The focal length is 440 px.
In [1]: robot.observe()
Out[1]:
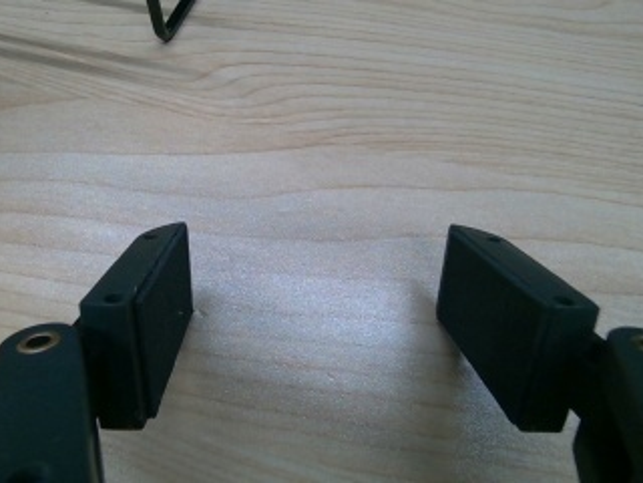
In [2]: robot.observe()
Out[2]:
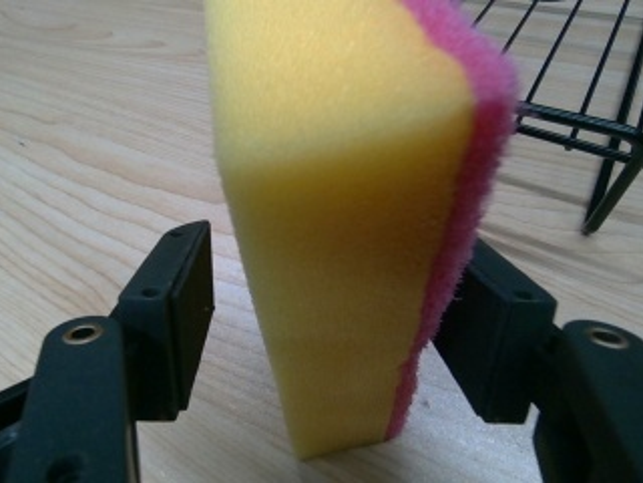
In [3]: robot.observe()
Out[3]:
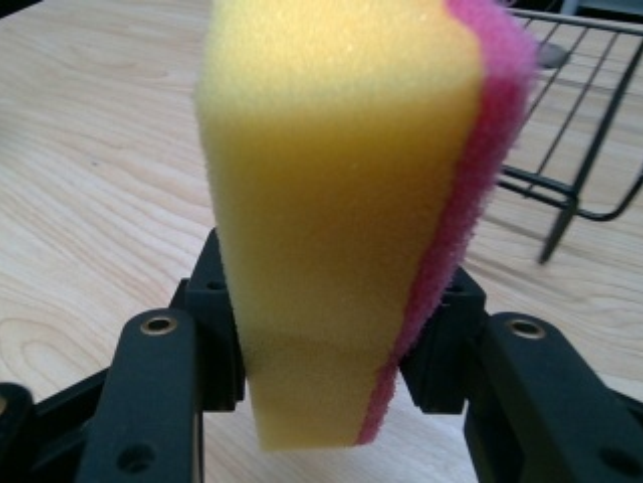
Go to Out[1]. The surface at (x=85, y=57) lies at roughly 14 centimeters from the camera.
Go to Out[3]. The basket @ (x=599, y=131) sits 28 centimeters from the camera.
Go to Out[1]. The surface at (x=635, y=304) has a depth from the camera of 12 centimeters.
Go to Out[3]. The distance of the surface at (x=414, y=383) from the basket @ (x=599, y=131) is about 26 centimeters.
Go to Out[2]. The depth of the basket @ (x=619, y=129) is 13 centimeters.
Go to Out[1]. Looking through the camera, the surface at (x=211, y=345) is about 10 centimeters away.
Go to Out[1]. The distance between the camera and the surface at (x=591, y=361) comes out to 7 centimeters.
